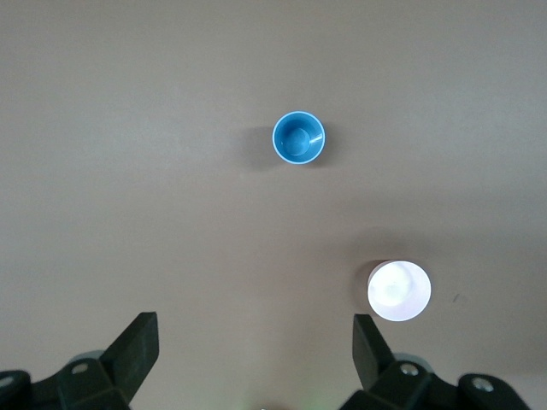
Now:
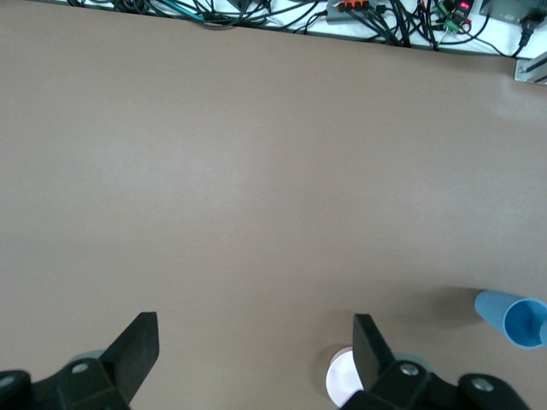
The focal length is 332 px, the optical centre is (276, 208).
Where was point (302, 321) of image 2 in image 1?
[334, 245]
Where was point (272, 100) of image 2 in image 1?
[265, 18]
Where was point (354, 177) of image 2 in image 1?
[365, 88]
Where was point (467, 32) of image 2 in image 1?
out of view
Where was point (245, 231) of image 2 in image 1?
[262, 164]
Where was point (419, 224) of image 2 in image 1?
[438, 126]
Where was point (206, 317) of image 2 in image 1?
[238, 257]
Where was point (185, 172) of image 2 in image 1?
[189, 113]
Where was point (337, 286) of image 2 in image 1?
[363, 204]
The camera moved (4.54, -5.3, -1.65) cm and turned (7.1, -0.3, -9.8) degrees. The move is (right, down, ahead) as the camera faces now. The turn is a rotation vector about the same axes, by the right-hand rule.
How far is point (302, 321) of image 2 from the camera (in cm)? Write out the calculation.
In image 1: (334, 245)
Lens distortion: small
Without the rotation = (334, 245) rotated by (-7.1, 0.3, 9.8) degrees = (326, 297)
Shift in x = 326 - 302 = 24 px
Pixels from centre = 326 - 276 = 50 px
Depth = (focal length * move right - pixels from centre * move ahead) / shift = (332 * 4.54 - 50 * (-1.65)) / 24 = (1507.28 - (-82.5)) / 24 = 1589.78 / 24 = 66.2 cm
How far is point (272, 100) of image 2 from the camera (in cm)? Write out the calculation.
In image 1: (265, 18)
Lens distortion: small
Without the rotation = (265, 18) rotated by (-7.1, 0.3, 9.8) degrees = (295, 70)
Shift in y = 70 - 100 = -30 px
Pixels from centre = 70 - 208 = -138 px
Depth = (focal length * move down - pixels from centre * move ahead) / shift = (332 * (-5.3) - (-138) * (-1.65)) / (-30) = (-1759.6 - 227.7) / (-30) = -1987.3 / (-30) = 66.2 cm
